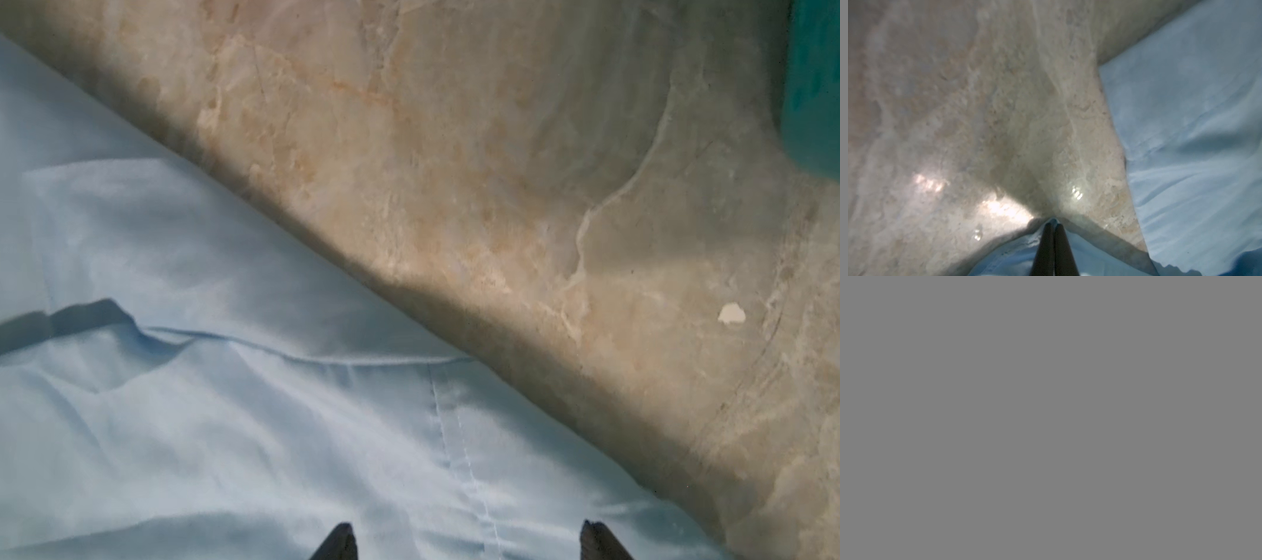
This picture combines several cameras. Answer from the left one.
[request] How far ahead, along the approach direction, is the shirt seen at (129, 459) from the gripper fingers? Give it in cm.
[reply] 8.4 cm
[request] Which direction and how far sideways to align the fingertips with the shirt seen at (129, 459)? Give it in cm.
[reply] left by 16.1 cm
